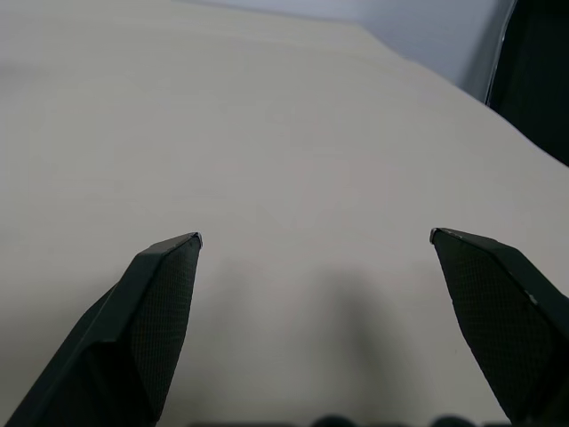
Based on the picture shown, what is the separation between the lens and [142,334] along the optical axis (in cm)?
6.5

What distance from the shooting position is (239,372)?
0.352ft

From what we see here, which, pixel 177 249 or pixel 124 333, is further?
pixel 177 249

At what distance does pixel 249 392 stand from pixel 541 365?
74mm

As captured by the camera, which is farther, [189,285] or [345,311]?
[345,311]

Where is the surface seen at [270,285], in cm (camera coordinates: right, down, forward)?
(-0.4, 2.8, 13.8)

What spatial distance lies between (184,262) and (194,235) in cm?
1.1

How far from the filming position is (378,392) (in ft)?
0.366

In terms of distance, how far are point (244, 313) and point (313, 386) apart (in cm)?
3.3

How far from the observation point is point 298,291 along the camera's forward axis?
139mm

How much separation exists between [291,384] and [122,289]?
0.221ft

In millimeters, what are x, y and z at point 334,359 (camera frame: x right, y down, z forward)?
(19, 50, 119)

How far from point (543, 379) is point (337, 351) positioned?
68 millimetres

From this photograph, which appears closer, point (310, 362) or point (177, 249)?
point (177, 249)

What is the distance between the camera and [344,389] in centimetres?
11.2

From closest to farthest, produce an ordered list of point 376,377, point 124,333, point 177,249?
point 124,333 → point 177,249 → point 376,377

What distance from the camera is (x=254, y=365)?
0.365ft

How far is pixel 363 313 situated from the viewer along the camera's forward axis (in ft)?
0.441

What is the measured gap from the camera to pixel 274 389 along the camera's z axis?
107mm

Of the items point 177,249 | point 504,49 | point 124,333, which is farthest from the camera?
point 504,49

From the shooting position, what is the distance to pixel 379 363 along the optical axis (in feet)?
0.391

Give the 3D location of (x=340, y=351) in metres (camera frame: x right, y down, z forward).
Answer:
(0.021, 0.048, 0.122)
